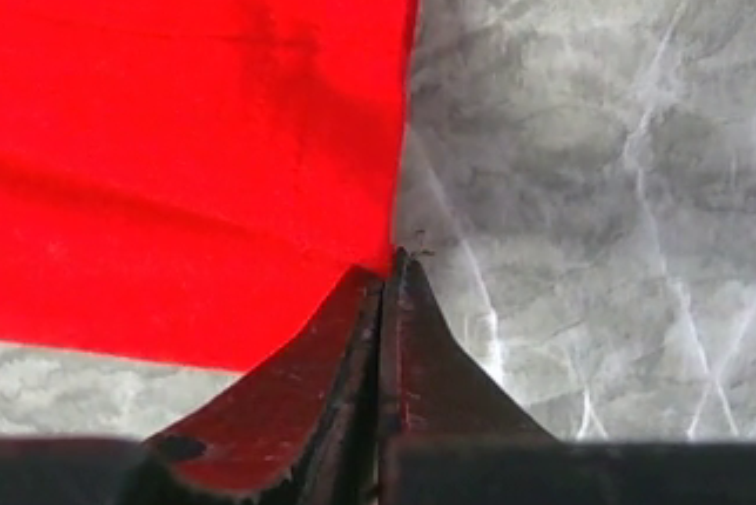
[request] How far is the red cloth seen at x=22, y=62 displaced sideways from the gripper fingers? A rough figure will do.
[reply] Close to 0.06 m to the left.
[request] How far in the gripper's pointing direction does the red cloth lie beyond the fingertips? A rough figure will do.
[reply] I'd say 0.03 m.
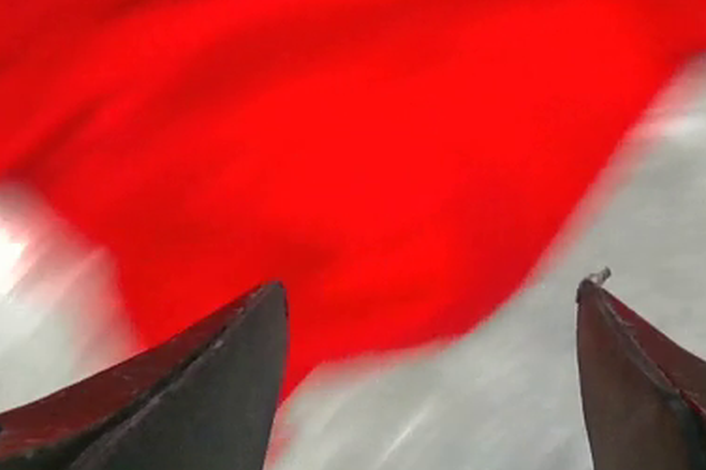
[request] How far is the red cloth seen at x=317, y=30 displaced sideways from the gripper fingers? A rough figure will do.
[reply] Close to 0.05 m to the left.
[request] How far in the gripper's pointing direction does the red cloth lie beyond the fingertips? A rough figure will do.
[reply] I'd say 0.14 m.
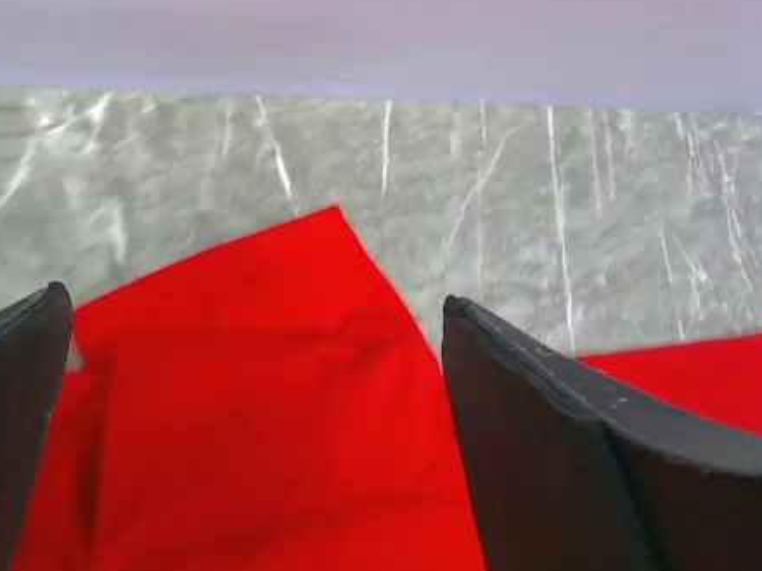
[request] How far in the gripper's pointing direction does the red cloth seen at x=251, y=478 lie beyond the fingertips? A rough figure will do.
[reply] I'd say 0.03 m.
